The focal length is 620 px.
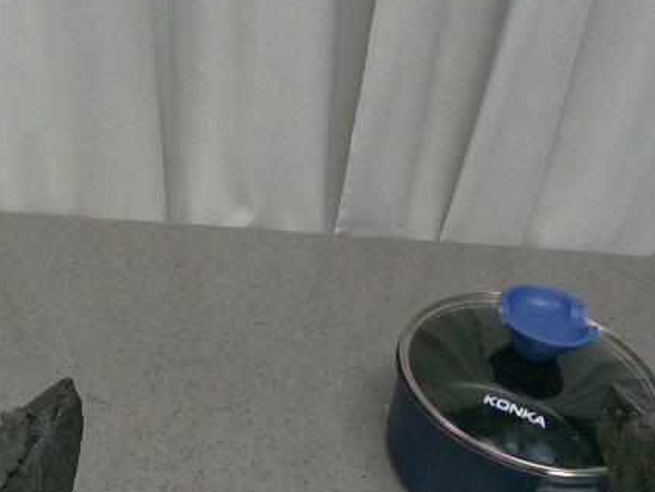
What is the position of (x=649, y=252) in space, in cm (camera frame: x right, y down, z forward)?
(38.8, 1.0, 77.7)

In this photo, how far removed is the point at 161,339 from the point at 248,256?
0.166 meters

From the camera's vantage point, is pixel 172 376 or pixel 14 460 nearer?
pixel 14 460

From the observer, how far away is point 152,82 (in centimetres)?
64.0

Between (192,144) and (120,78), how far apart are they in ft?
0.334

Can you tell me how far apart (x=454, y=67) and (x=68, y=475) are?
2.068ft

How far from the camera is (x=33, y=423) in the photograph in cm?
8.0

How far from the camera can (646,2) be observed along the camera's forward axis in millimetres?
628

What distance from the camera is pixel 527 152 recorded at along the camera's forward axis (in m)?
0.687

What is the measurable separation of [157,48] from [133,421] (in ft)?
1.247

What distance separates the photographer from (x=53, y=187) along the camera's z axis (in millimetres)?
695

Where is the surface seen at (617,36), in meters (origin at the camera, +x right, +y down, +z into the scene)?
(0.283, -0.205, 0.644)

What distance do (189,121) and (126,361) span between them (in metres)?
0.285

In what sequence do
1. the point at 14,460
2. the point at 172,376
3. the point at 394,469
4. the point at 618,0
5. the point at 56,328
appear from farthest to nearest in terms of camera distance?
the point at 618,0
the point at 56,328
the point at 172,376
the point at 394,469
the point at 14,460

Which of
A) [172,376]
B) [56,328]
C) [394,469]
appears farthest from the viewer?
[56,328]

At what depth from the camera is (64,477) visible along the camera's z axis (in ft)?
0.281

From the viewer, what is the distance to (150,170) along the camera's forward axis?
2.258ft

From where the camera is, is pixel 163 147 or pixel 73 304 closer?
pixel 73 304

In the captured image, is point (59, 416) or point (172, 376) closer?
point (59, 416)

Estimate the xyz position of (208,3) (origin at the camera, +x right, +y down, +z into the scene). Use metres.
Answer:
(-0.117, -0.235, 0.610)

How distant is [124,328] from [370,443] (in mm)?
243

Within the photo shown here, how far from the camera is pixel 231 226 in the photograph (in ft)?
2.393

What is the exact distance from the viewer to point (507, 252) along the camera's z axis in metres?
0.742
